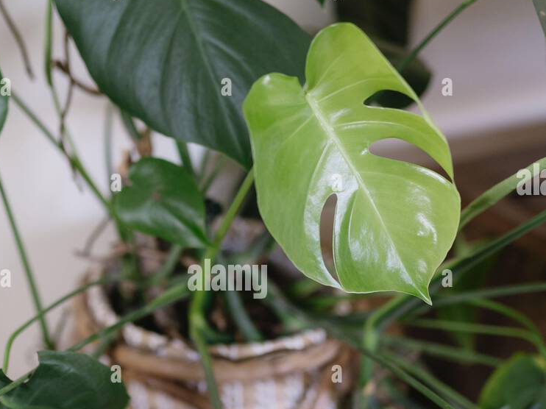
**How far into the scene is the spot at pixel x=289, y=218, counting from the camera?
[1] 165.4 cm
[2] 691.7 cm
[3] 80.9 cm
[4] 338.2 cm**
[3]

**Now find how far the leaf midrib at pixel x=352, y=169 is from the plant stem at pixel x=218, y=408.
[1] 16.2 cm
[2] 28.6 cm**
[2]

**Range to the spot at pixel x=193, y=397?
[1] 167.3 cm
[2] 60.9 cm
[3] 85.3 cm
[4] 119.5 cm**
[4]

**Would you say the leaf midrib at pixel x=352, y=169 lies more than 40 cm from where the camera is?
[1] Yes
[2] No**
[1]

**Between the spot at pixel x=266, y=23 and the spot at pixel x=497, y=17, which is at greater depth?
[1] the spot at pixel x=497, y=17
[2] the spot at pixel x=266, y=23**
[1]

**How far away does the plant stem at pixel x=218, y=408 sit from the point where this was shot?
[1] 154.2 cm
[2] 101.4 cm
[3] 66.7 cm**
[2]

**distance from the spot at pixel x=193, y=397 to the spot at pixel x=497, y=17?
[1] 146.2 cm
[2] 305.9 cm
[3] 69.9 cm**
[3]

